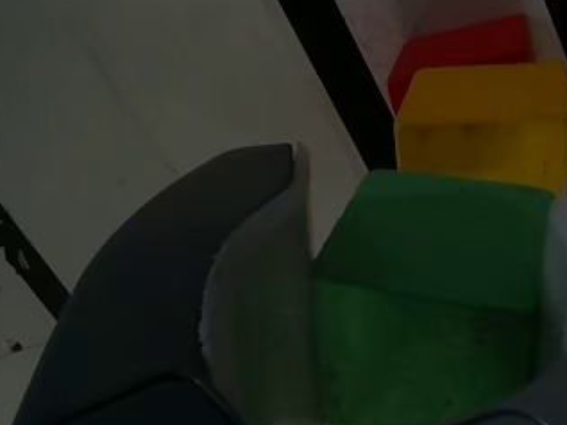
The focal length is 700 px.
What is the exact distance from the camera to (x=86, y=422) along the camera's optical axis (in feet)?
0.230

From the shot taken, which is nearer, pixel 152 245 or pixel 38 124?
pixel 152 245

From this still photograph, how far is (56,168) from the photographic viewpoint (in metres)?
0.309

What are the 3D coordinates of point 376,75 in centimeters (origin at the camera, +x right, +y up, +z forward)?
(3.3, 4.8, 24.5)

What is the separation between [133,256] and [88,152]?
22.2cm

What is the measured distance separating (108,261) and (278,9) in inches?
6.84

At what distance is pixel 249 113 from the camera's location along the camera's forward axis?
26.8 centimetres

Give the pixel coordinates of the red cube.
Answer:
[460,54]

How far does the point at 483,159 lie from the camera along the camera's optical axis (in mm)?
158

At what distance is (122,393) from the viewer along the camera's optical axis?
0.072 meters

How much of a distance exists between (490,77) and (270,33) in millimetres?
96

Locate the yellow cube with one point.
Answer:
[489, 120]

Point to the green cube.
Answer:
(433, 283)

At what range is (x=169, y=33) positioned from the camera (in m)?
0.261

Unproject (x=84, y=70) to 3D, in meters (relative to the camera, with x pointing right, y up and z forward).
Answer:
(-0.078, 0.056, 0.280)

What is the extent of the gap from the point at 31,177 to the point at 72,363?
0.258 metres

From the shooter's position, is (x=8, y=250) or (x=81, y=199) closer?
(x=81, y=199)

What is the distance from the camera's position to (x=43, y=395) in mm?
74

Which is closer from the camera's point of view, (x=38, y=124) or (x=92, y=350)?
(x=92, y=350)

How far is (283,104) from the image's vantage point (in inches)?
10.30
